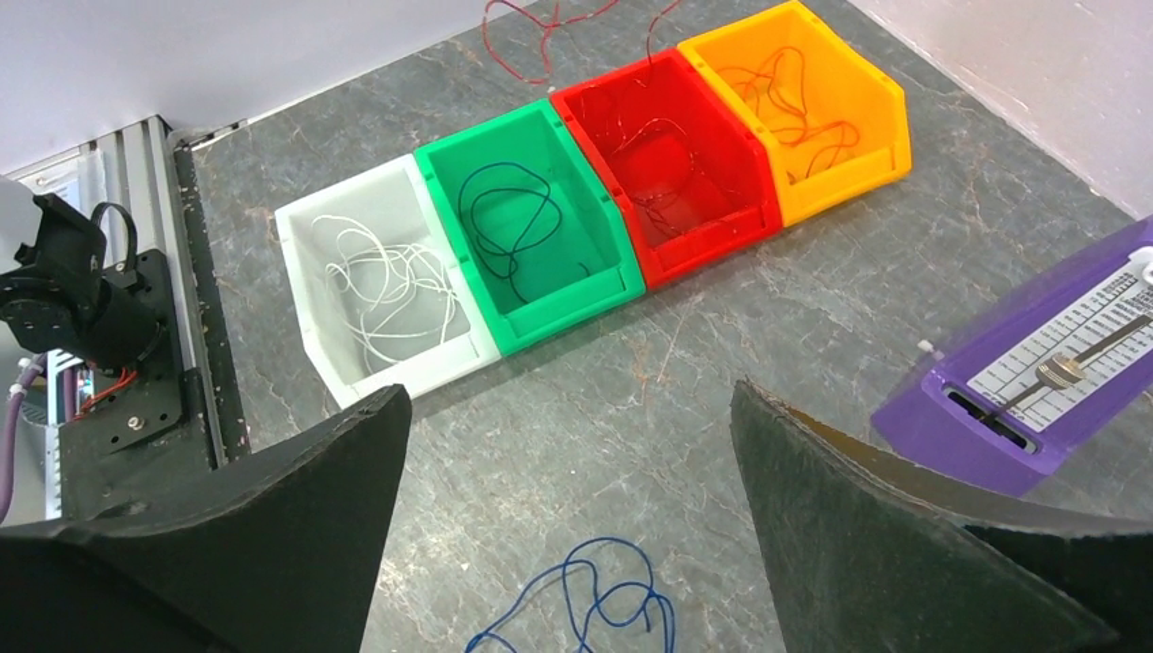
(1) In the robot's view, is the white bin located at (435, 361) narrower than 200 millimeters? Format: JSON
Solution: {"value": true}
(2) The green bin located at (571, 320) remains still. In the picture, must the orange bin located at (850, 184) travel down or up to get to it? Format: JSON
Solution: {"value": "down"}
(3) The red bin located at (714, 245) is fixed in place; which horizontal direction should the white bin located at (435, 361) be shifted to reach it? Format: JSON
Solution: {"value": "right"}
